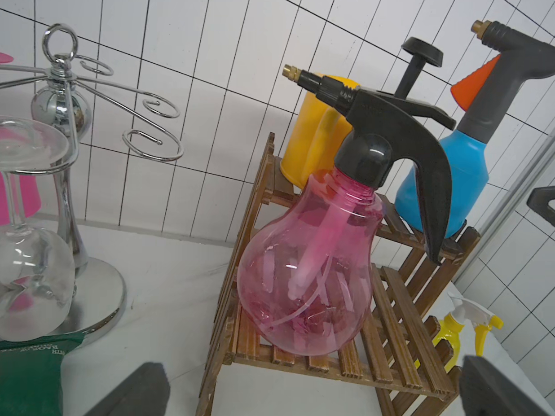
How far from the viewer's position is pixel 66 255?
0.978 ft

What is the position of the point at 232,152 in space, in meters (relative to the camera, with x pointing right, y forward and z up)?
(-0.081, 0.571, 0.098)

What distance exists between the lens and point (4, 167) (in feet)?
0.702

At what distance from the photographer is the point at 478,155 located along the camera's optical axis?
13.38 inches

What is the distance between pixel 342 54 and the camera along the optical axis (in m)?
0.513

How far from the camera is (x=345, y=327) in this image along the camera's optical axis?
29.3 cm

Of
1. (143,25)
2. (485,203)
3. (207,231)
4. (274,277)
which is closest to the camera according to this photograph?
(274,277)

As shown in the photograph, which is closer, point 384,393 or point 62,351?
point 62,351

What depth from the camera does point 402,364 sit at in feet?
1.181

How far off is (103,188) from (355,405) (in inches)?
21.47

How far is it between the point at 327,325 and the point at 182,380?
0.240m

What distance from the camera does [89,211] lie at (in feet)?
1.913

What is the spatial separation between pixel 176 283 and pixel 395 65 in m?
0.544

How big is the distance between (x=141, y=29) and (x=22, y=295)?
0.336m

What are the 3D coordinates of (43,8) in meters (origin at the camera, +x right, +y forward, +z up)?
(-0.287, 0.392, 0.232)

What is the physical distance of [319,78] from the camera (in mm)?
237

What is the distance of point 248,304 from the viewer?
0.295 meters

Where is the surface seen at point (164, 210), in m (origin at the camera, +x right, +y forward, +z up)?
(-0.218, 0.611, -0.004)

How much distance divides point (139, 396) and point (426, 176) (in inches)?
9.39

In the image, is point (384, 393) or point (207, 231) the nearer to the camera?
point (384, 393)

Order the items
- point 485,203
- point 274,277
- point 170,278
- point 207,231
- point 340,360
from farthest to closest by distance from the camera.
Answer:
point 485,203 > point 207,231 > point 170,278 > point 340,360 > point 274,277

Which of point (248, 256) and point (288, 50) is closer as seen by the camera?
point (248, 256)

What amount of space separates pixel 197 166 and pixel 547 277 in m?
0.820
